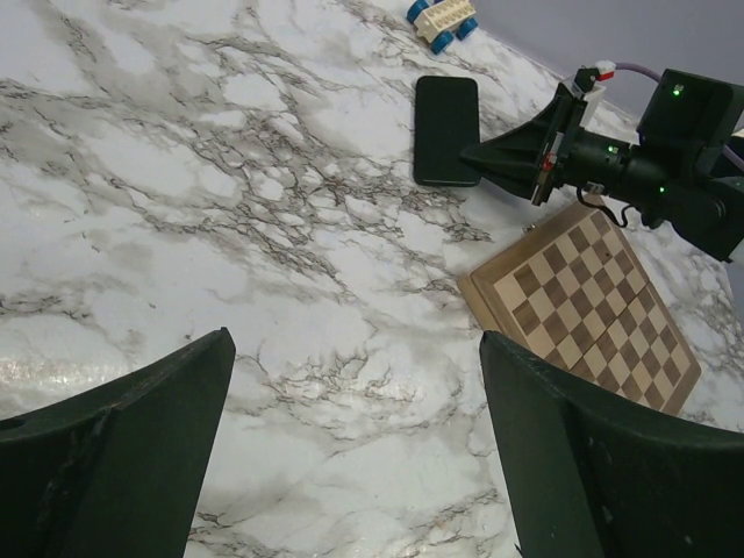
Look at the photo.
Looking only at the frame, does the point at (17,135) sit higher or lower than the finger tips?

higher

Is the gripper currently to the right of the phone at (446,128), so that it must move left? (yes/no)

no

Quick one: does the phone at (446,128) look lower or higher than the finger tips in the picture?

higher

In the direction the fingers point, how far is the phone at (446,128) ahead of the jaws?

382 mm

